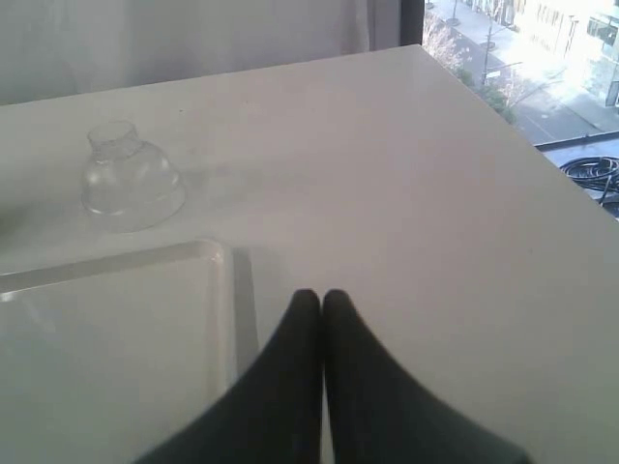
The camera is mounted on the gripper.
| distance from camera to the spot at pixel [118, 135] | 452 millimetres. |
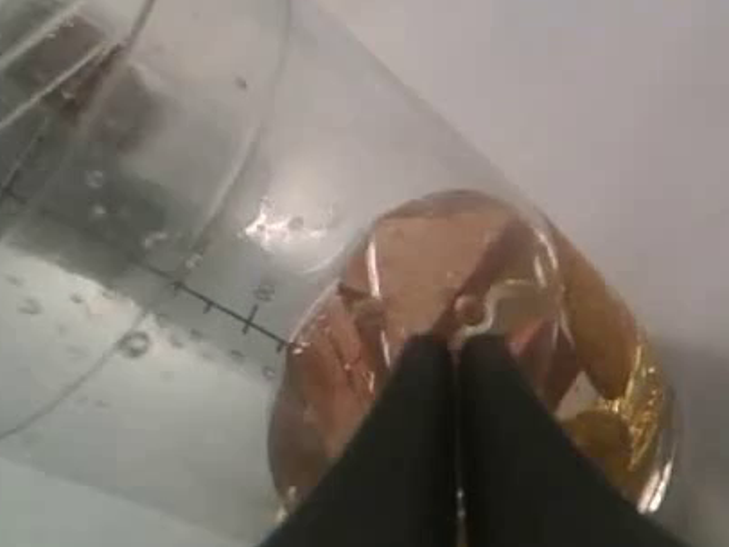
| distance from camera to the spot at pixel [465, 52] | 330 millimetres. |
